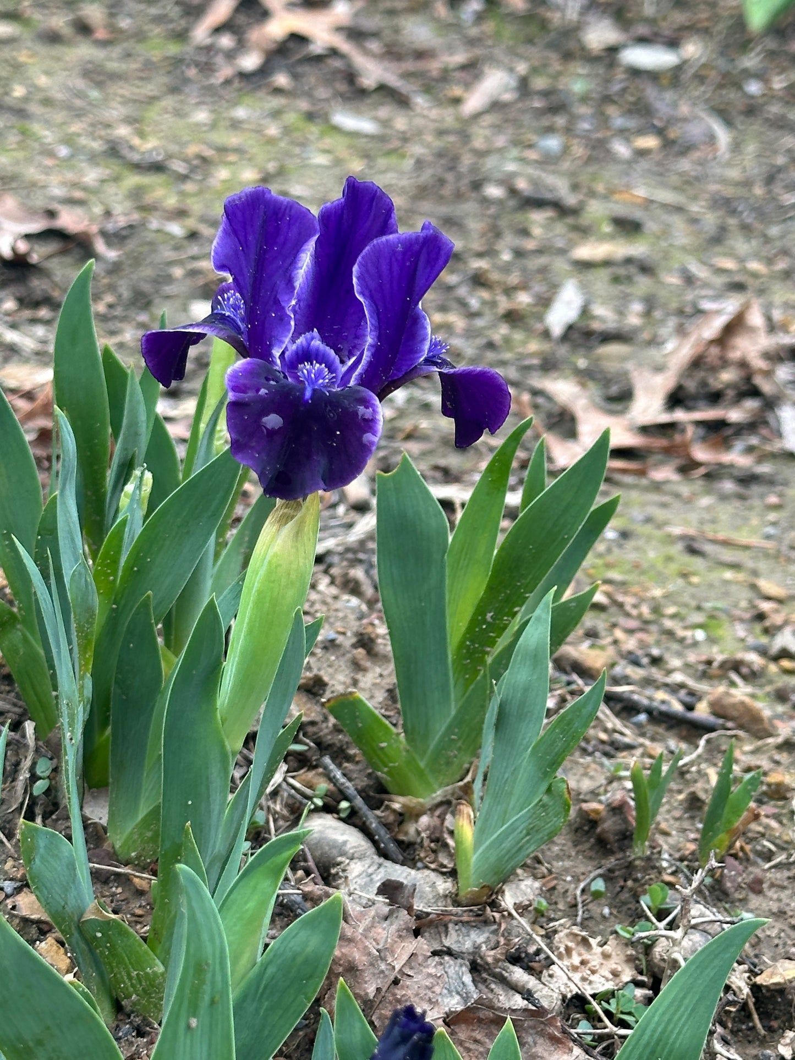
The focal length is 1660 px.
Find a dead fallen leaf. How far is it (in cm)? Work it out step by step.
Position in the image: (653, 390)
Opposite edges: (553, 460), (767, 354)
Size in pixels = sqrt((767 - 553)^2 + (460 - 354)^2) = 239 px
Actual size ≈ 7.6 cm
Depth = focal length * actual size / size in pixels = 1660 * 7.6 / 239 = 52.8 cm
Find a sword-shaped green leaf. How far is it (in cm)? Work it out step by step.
Position in the image: (191, 761)
Opposite edges: (162, 958), (210, 599)
Size in pixels = sqrt((210 - 162)^2 + (958 - 599)^2) = 362 px
Actual size ≈ 6.0 cm
Depth = focal length * actual size / size in pixels = 1660 * 6.0 / 362 = 27.5 cm
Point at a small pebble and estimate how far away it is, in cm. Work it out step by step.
Position in the image: (649, 58)
Opposite edges: (618, 55), (680, 58)
Size in pixels = sqrt((680 - 618)^2 + (58 - 55)^2) = 62 px
Actual size ≈ 2.8 cm
Depth = focal length * actual size / size in pixels = 1660 * 2.8 / 62 = 75.0 cm
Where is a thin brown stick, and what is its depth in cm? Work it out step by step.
Position in the image: (563, 969)
Opposite edges: (503, 894), (621, 1037)
Size in pixels = sqrt((621 - 503)^2 + (1037 - 894)^2) = 185 px
Actual size ≈ 3.6 cm
Depth = focal length * actual size / size in pixels = 1660 * 3.6 / 185 = 32.3 cm
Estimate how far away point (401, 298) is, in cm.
27.4
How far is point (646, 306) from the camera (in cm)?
58.3
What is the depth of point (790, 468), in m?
0.507
